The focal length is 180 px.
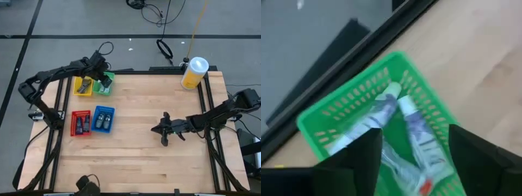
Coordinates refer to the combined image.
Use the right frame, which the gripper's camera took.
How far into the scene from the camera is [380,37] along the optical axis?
0.20m

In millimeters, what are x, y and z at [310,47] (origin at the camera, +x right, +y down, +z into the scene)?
(-97, -61, 214)

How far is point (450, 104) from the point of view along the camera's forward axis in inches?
7.96

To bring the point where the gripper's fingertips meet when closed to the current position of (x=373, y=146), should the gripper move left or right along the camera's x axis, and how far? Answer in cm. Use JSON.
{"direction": "left", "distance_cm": 2.2}

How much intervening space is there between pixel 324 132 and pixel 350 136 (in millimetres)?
26

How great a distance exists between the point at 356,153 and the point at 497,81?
20.0 cm

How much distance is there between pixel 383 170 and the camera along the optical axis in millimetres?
189

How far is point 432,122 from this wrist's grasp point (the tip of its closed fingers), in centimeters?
7.3

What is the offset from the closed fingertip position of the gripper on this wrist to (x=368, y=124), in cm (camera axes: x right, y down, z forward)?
(-3.6, 0.5, 5.9)

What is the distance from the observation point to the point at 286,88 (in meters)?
0.21

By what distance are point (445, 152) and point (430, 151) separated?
0.068ft

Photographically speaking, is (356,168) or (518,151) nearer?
(356,168)

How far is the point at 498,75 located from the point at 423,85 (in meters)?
0.12

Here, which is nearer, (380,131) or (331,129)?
(380,131)

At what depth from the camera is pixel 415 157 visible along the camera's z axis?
0.17m

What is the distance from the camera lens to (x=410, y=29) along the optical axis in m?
0.22

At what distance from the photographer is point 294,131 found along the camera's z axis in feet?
0.65

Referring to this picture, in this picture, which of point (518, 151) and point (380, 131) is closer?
point (380, 131)

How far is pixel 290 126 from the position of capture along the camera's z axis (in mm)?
182

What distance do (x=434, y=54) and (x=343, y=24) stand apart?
0.12m

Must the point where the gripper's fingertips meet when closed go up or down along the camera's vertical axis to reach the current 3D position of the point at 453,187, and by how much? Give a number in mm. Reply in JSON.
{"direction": "down", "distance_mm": 73}

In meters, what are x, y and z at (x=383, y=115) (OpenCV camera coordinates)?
(-0.007, 0.017, 0.172)

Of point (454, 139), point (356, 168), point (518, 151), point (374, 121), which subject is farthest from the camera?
point (518, 151)

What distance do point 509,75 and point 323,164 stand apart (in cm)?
22.7

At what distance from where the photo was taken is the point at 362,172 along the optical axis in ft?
0.22

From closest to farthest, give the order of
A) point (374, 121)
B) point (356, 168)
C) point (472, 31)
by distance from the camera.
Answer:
point (356, 168) → point (374, 121) → point (472, 31)

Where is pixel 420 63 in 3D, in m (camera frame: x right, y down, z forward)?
(0.034, -0.042, 0.211)
